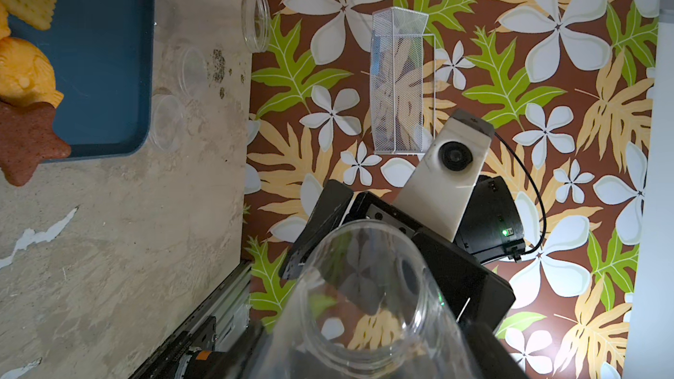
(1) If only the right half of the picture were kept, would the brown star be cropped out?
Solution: Yes.
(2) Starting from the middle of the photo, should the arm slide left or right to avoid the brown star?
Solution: Right.
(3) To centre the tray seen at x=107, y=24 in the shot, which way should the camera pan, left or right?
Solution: Left.
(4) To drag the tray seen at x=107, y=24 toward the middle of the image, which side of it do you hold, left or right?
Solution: Right.
